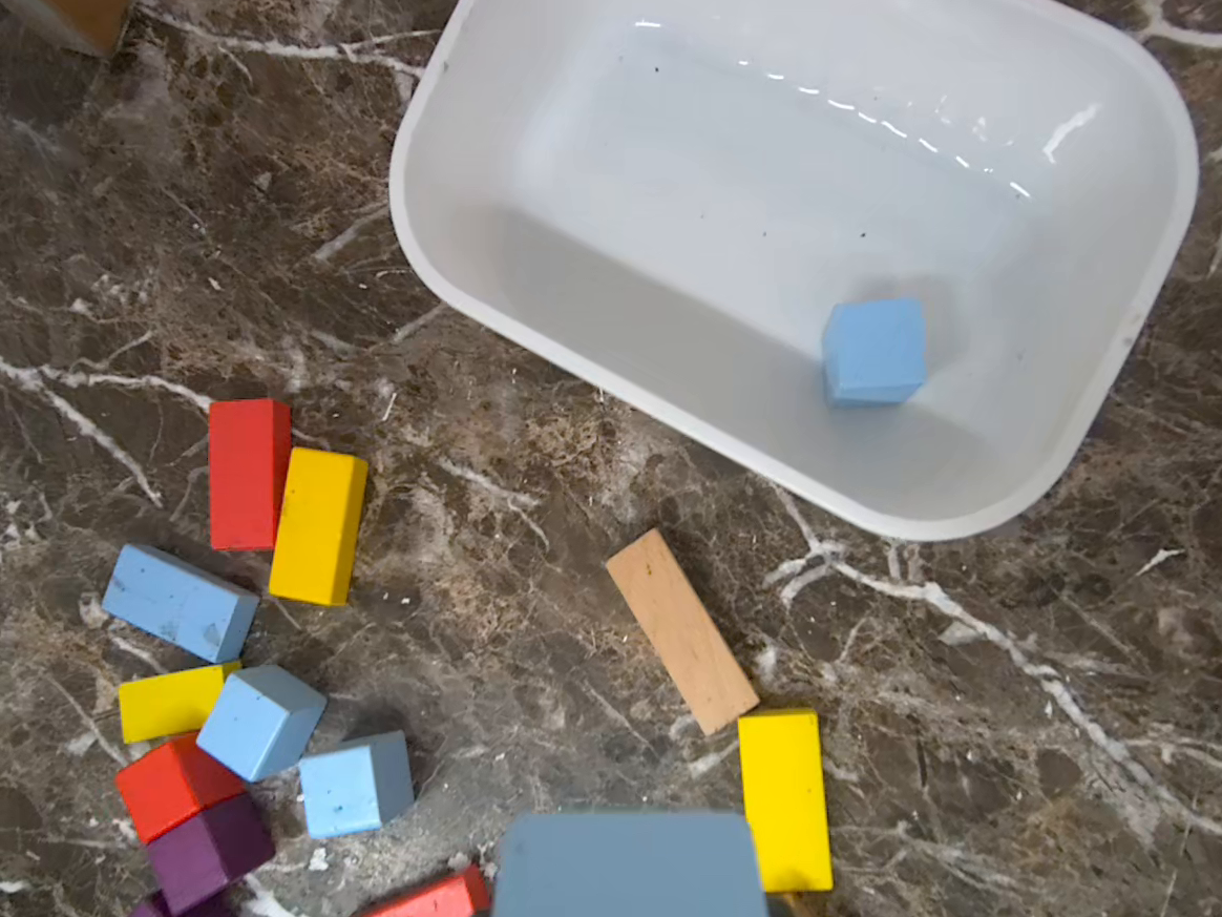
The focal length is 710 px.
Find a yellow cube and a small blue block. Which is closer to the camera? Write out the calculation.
Yellow cube: pixel (775, 735), depth ≈ 26.6 cm
Small blue block: pixel (181, 604), depth ≈ 30.1 cm
Depths: 26.6 < 30.1
Closer to the camera: yellow cube
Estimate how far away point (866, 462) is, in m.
0.277
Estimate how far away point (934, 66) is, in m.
0.260
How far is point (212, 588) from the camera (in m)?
0.299
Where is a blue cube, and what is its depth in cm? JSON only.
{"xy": [265, 717], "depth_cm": 27.7}
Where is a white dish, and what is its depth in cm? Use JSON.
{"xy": [740, 122], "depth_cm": 29.3}
